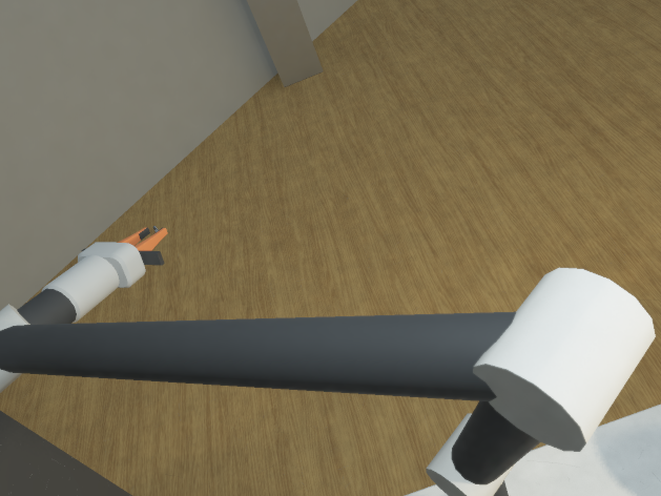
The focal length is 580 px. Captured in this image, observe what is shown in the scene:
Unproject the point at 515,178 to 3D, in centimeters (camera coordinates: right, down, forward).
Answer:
(69.1, -26.1, 213.8)

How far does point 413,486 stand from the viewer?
148.6cm

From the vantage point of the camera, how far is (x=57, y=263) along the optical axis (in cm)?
265.3

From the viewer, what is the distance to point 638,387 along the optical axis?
146.7cm

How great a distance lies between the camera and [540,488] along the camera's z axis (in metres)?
0.638

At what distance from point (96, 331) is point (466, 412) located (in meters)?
1.323

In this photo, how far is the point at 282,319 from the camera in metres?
0.348

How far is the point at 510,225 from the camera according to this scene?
1.989 meters

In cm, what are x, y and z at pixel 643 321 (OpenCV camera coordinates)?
(13.5, 3.2, 24.3)

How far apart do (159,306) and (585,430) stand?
2.212 meters

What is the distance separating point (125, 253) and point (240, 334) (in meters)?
0.346

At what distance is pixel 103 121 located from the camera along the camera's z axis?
264.0cm

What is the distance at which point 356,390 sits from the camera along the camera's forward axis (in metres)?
0.309

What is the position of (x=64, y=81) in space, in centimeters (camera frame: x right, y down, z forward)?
(-110.3, -69.0, 247.3)

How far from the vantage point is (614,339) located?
236 millimetres
